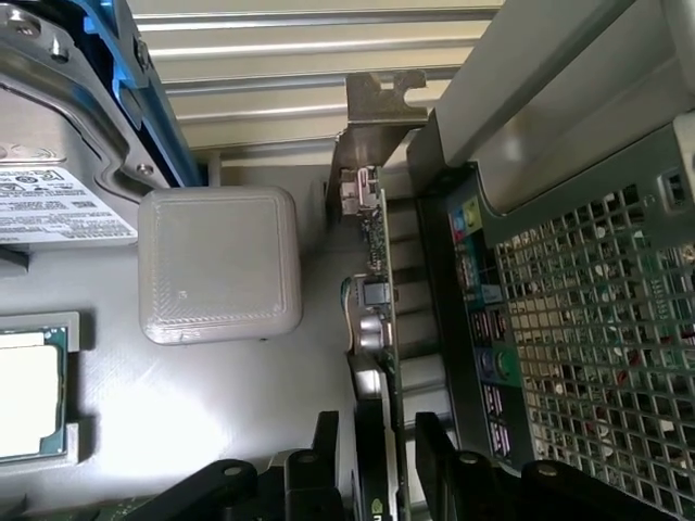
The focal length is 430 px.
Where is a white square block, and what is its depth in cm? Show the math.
Pixel: (217, 265)
Edge pixels: (138, 268), (298, 260)
Apparent size = sqrt((298 - 138)^2 + (268 - 260)^2) = 160 px
Physical size ≈ 2.8 cm
Distance from the camera = focal length * physical size / apparent size = 430 * 2.8 / 160 = 7.5 cm
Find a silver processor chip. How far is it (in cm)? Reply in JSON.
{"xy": [26, 396], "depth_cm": 17.7}
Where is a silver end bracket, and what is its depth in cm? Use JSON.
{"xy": [380, 98], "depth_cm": 10.0}
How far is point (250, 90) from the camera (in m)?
0.236
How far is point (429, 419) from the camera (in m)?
0.129
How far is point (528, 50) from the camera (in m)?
0.121
